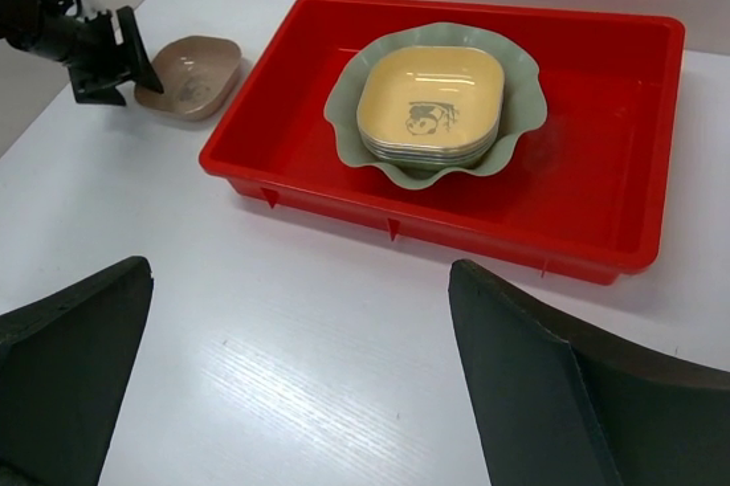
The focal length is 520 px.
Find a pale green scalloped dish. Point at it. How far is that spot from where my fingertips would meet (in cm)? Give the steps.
Where the fingertips would meet: pixel (297, 269), depth ≈ 14.9 cm
Pale green scalloped dish: pixel (349, 114), depth ≈ 57.1 cm
Forward = object depth - fingertip depth = 57.1 - 14.9 = 42.2 cm
Right of the fingertips ≈ 4.0 cm
Down from the fingertips ≈ -11.6 cm
Distance = √(forward² + right² + down²) = √(42.2² + 4.0² + (-11.6)²) = 43.9 cm
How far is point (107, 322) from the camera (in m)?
0.119
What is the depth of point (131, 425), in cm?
49.6
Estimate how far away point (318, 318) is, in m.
0.510
